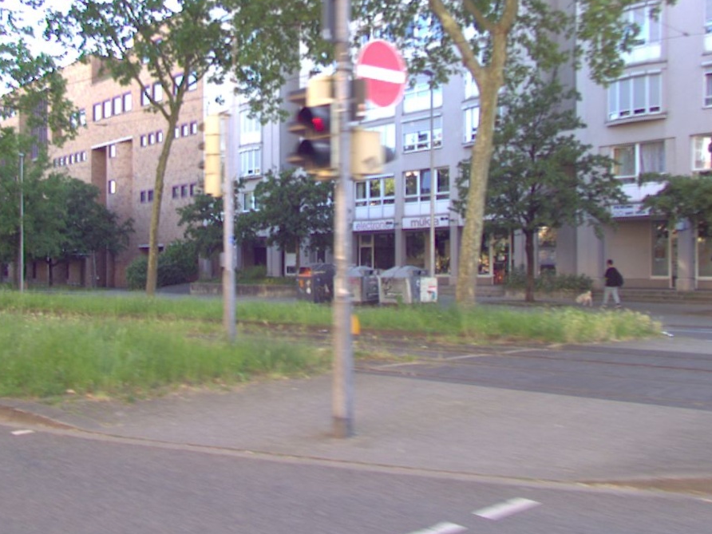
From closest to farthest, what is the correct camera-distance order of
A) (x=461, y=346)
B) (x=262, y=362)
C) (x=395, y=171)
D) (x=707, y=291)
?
(x=262, y=362), (x=461, y=346), (x=707, y=291), (x=395, y=171)

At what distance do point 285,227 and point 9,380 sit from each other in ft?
108

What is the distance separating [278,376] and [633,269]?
3038 centimetres

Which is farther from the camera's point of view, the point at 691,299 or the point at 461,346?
the point at 691,299

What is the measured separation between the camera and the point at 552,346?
14.8 m

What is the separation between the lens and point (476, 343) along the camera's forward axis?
15.1 metres

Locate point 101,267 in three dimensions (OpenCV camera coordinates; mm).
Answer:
(-22819, 81, 69150)

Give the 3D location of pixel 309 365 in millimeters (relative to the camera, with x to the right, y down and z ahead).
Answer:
(-636, 1263, 10518)

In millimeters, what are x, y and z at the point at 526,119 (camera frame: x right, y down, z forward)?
(6281, -5394, 31243)

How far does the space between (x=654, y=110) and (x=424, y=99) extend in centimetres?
1188

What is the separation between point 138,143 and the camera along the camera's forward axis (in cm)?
6254

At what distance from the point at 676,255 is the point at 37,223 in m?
37.6

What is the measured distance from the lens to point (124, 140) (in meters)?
64.1

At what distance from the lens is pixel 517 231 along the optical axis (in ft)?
103

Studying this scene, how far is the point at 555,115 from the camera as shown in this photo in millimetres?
32696

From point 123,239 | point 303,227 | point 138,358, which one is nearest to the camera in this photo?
point 138,358

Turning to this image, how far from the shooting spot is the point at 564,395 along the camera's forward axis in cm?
883

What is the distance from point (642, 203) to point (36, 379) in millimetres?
30500

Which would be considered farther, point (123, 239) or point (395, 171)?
point (123, 239)

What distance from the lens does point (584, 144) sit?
119 feet

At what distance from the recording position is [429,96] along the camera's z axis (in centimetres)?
4219

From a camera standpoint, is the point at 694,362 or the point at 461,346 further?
the point at 461,346

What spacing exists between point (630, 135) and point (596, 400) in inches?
1120
